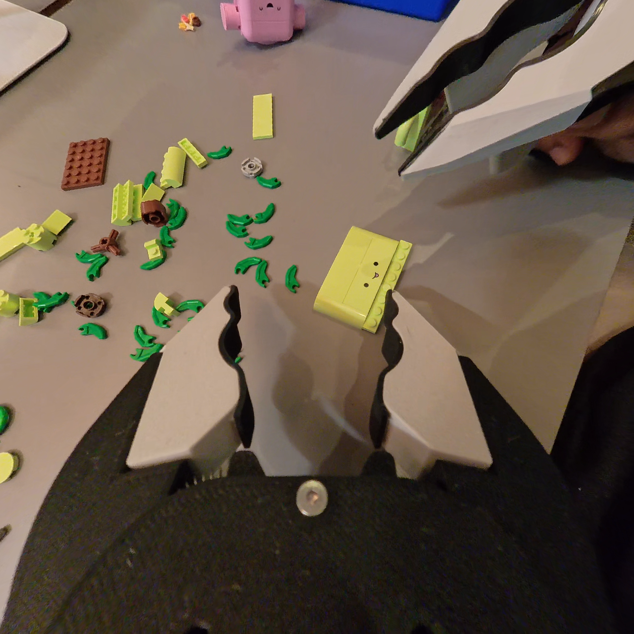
Seen from the camera, of the spot at (344, 220) and the spot at (32, 157) the further one is the spot at (32, 157).
From the viewpoint of this photo, the spot at (379, 163) is 200 millimetres away.
Weighing the spot at (157, 17) against the spot at (539, 364) for camera distance, the nearer is the spot at (539, 364).
